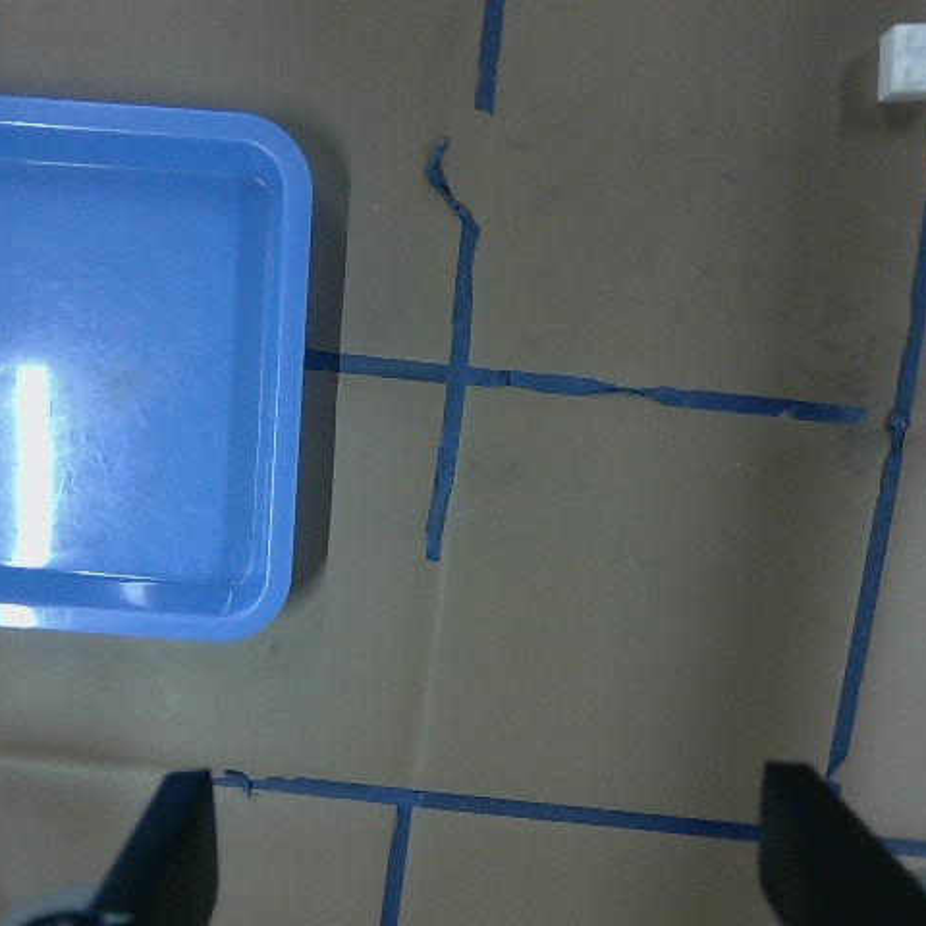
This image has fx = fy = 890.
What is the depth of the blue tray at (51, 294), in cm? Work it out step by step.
True size: about 26.2 cm
Opposite edges: (25, 625), (57, 101)
Size in the image = sqrt((57 - 25)^2 + (625 - 101)^2) = 525 px
Distance from the camera = focal length * true size / size in the image = 890 * 26.2 / 525 = 44.4 cm
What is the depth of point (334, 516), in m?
0.483
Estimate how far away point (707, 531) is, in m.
0.483
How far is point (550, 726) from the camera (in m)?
0.498
